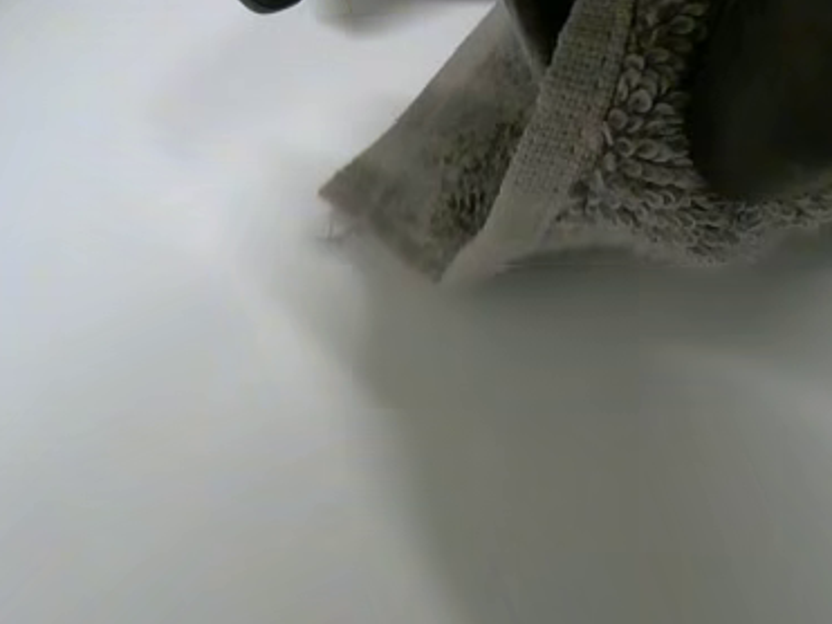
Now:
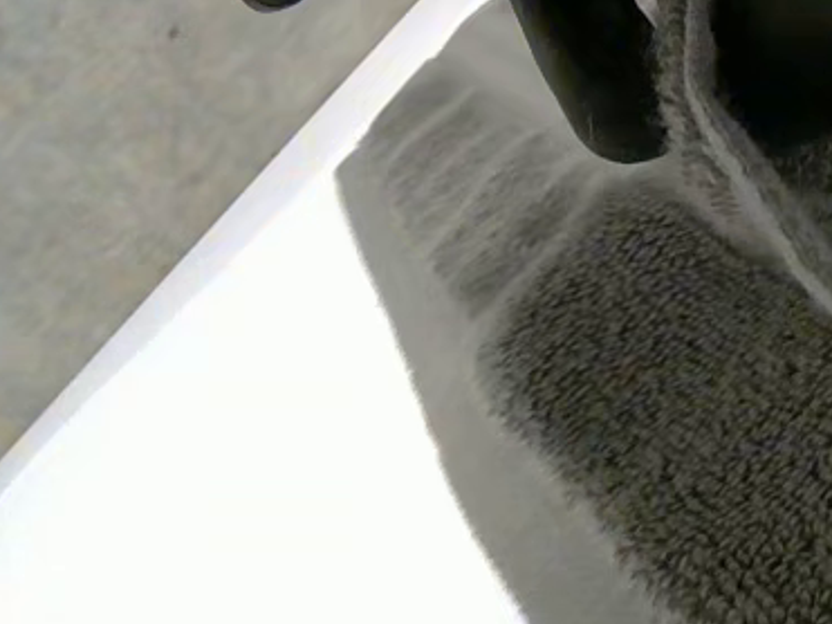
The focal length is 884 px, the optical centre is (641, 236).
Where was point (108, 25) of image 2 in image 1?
out of view
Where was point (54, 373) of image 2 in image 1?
out of view
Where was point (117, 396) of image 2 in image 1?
out of view
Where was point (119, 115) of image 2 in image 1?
out of view
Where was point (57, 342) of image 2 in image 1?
out of view
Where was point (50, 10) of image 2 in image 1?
out of view
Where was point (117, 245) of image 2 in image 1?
out of view
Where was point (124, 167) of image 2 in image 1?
out of view
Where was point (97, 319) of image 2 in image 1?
out of view
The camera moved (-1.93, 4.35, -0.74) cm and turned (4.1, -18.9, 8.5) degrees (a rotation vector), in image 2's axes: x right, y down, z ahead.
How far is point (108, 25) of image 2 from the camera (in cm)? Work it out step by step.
Same point in image 1: out of view, so can't triangulate
Depth by eye ≈ 55.6 cm
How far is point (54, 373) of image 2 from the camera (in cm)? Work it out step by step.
Same point in image 1: out of view, so can't triangulate
Depth by eye ≈ 58.3 cm
